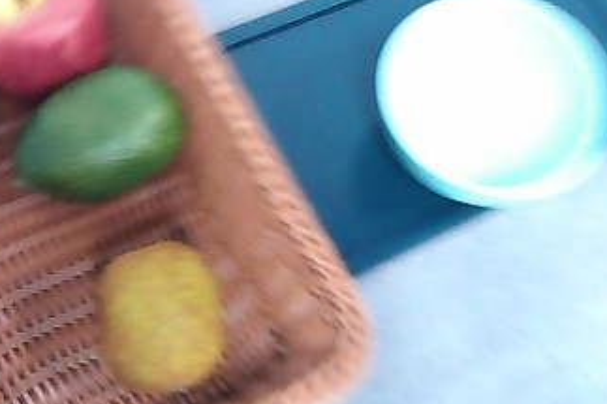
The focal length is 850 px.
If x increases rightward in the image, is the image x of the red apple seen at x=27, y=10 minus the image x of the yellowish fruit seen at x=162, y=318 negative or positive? negative
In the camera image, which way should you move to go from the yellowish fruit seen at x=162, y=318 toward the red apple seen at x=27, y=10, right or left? left
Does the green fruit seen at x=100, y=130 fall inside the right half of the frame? no
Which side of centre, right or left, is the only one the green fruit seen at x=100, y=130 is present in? left
